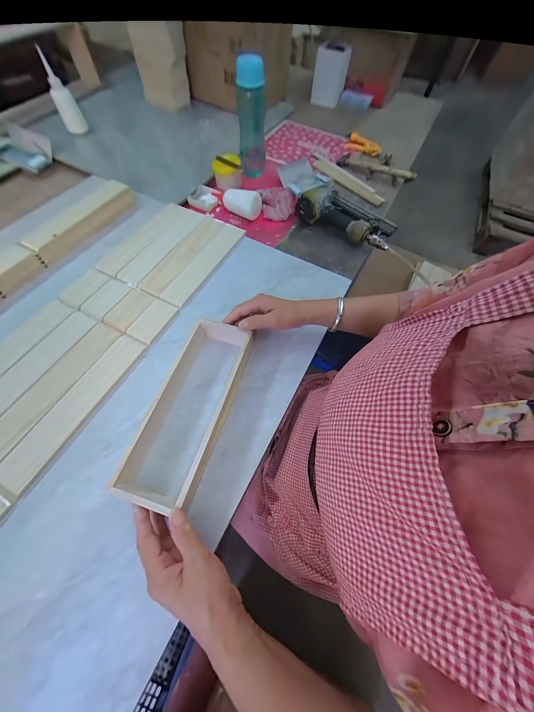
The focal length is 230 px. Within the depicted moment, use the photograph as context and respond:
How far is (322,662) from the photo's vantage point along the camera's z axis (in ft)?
2.281

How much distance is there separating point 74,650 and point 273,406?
1.209 ft

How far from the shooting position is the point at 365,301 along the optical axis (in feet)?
1.284

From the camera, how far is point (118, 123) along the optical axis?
0.774m

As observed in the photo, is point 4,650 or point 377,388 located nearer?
point 377,388

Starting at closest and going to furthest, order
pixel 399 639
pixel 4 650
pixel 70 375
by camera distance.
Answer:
1. pixel 399 639
2. pixel 4 650
3. pixel 70 375

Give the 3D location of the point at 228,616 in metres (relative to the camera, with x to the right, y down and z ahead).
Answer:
(-0.038, 0.254, 0.227)

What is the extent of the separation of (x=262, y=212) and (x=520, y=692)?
795mm

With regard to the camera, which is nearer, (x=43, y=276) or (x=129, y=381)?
(x=129, y=381)

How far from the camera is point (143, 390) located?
409mm

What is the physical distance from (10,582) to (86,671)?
13.9 cm

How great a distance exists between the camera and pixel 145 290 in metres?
0.495

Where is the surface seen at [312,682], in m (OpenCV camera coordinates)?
(0.042, 0.303, 0.216)

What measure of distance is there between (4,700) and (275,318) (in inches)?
21.20

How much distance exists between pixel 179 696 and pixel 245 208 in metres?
1.038

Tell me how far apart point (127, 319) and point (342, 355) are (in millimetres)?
870

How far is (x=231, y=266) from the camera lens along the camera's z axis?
52.5 centimetres

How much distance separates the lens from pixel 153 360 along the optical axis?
0.431m

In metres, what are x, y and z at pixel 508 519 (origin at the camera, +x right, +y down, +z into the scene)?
(0.126, 0.085, 0.122)

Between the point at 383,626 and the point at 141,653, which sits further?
the point at 141,653

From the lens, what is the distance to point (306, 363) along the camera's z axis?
44.0 centimetres

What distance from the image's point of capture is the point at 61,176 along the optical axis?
0.681 m

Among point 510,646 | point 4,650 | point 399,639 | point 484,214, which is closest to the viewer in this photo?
point 510,646
